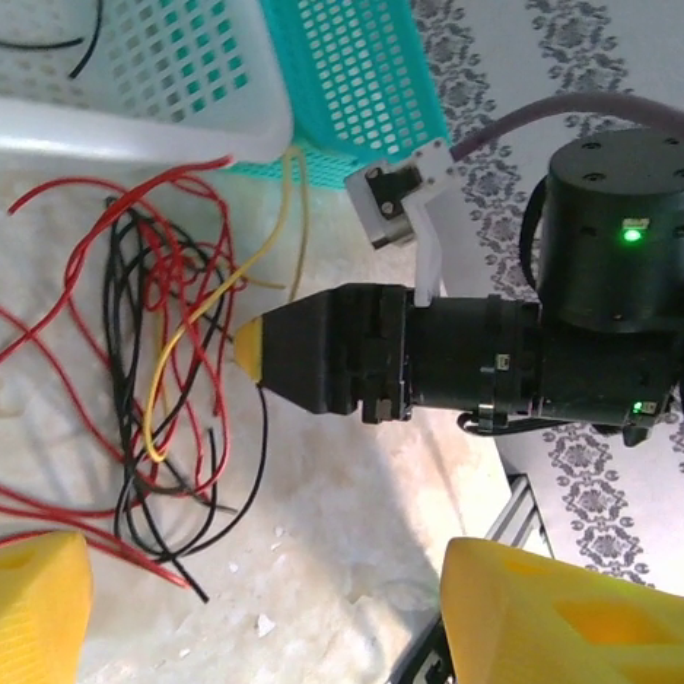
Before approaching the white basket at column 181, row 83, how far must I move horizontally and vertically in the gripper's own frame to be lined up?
left: 4.8 cm / up: 6.8 cm
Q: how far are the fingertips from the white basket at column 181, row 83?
approximately 29.5 cm
